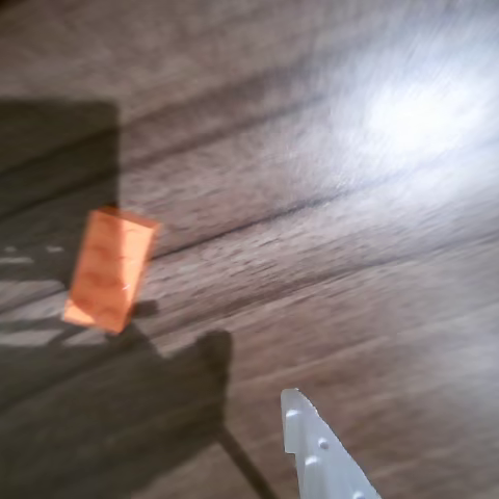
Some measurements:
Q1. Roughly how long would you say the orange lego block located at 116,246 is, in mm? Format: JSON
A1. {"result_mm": 34}

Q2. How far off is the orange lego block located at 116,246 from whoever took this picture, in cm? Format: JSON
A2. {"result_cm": 10.1}

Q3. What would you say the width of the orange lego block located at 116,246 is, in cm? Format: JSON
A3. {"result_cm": 1.8}

